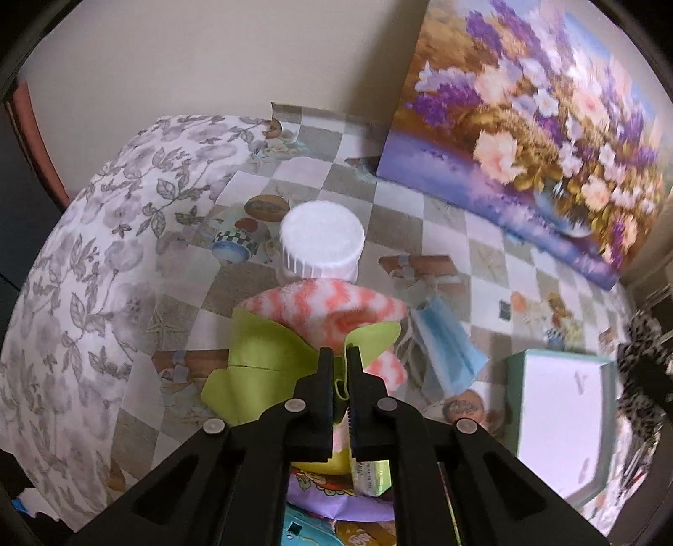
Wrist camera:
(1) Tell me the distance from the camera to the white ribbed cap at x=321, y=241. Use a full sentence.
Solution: The white ribbed cap at x=321, y=241 has a depth from the camera of 14 cm.
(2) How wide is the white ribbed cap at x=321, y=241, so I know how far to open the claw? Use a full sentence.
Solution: A grasp on the white ribbed cap at x=321, y=241 requires a jaw opening of about 5 cm.
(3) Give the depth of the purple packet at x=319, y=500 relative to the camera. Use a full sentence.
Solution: In camera coordinates, the purple packet at x=319, y=500 has a depth of 12 cm.
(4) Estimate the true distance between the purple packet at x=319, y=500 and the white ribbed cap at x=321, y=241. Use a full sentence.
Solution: The segment joining the purple packet at x=319, y=500 and the white ribbed cap at x=321, y=241 has a length of 16 cm.
